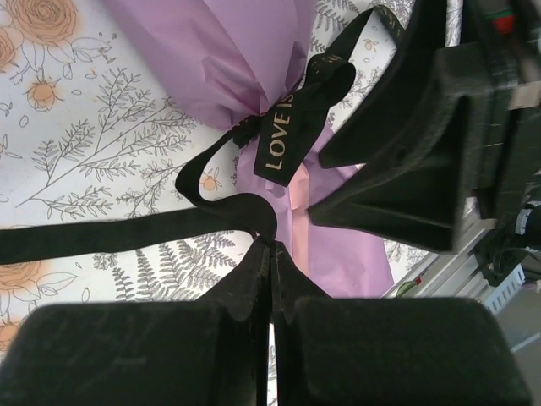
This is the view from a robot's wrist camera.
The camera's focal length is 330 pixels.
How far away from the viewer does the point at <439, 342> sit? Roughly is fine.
3 centimeters

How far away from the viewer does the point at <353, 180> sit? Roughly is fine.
16 centimeters

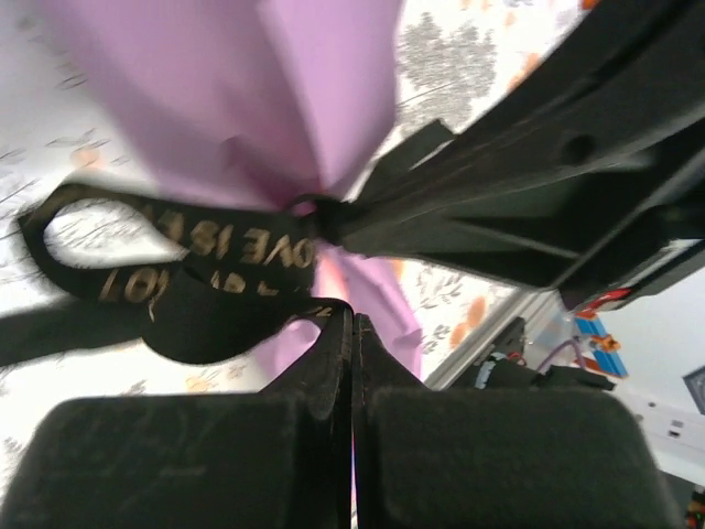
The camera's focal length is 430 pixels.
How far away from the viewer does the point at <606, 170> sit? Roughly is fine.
12 centimeters

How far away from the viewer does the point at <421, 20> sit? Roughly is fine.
32 centimeters

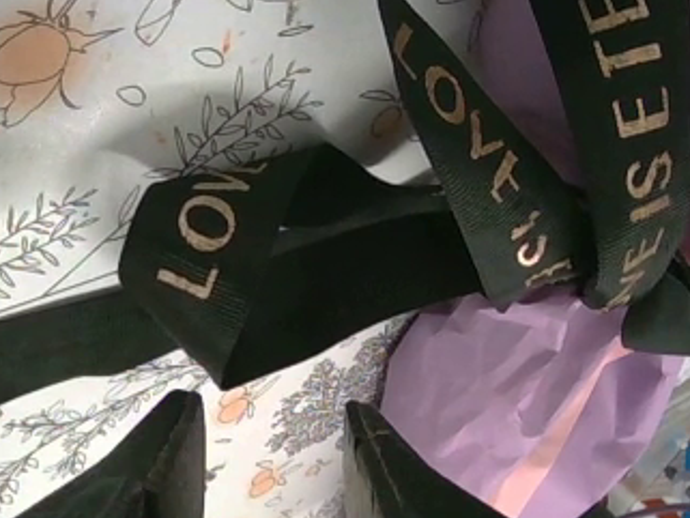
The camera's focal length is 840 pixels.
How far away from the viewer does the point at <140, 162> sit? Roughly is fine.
15 centimeters

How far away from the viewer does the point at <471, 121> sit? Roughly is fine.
15 centimeters

